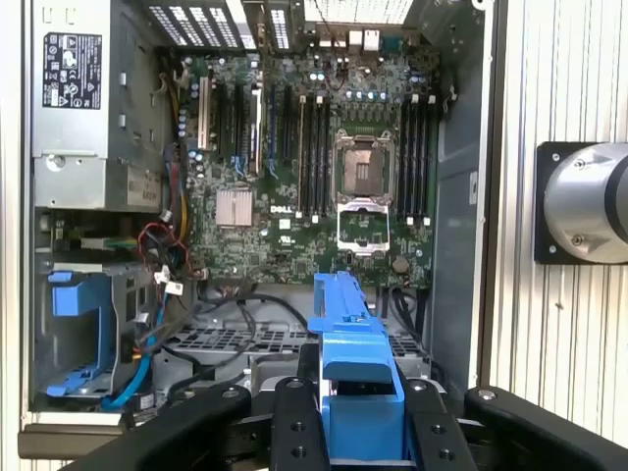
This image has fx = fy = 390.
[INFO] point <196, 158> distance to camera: 0.480 metres
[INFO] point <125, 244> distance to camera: 0.427 metres
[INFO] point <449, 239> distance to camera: 0.438 metres
